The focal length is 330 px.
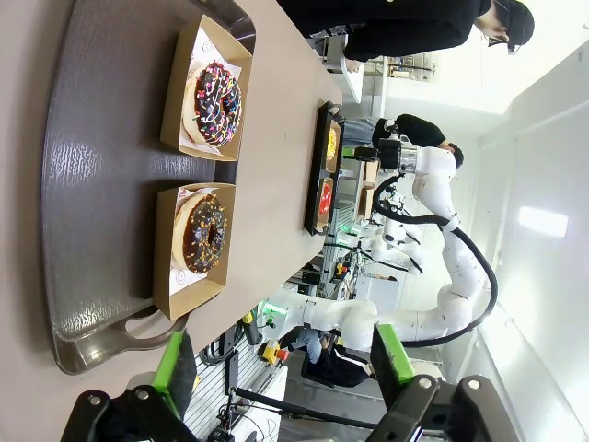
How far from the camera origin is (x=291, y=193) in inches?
30.42

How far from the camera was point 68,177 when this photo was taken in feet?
0.720

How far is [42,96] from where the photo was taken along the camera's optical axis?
179 millimetres

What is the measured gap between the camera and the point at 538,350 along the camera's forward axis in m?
2.155

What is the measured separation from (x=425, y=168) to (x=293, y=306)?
2.040 feet

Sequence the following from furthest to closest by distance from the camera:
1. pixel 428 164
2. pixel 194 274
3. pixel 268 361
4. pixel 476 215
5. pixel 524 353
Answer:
pixel 476 215 → pixel 524 353 → pixel 268 361 → pixel 428 164 → pixel 194 274

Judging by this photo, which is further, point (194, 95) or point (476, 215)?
point (476, 215)

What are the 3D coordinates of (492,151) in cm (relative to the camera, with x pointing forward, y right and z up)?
(401.0, 278.5, 102.5)

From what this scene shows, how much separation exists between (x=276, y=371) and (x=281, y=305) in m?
0.412

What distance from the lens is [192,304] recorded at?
1.228 feet

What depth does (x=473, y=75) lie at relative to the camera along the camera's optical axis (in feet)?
12.535

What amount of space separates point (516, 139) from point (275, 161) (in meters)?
3.946

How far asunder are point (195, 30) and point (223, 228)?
0.239 meters

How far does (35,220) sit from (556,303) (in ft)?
10.123

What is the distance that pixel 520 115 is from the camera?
3223 millimetres

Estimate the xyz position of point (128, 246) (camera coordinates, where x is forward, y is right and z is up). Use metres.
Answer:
(0.299, -0.162, -0.021)

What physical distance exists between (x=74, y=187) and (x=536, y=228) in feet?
11.677

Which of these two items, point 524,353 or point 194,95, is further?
point 524,353

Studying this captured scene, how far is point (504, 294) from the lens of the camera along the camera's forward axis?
3128 mm

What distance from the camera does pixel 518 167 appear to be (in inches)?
127.32

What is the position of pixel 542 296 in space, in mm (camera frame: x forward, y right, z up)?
(2331, 2213, -632)

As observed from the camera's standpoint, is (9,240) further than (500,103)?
No

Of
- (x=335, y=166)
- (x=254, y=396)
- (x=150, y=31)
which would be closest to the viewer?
(x=150, y=31)
